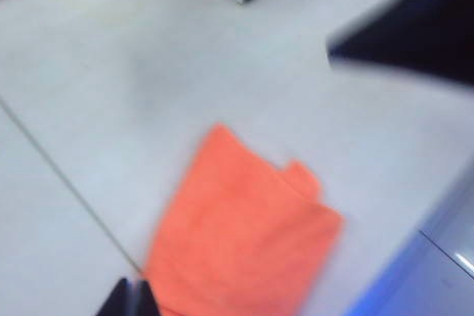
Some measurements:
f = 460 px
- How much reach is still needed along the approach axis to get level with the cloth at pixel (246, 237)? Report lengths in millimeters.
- About 259 mm.
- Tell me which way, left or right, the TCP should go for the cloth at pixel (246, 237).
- Right.
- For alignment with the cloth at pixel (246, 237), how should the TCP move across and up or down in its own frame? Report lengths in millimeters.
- Right 71 mm, then down 247 mm.
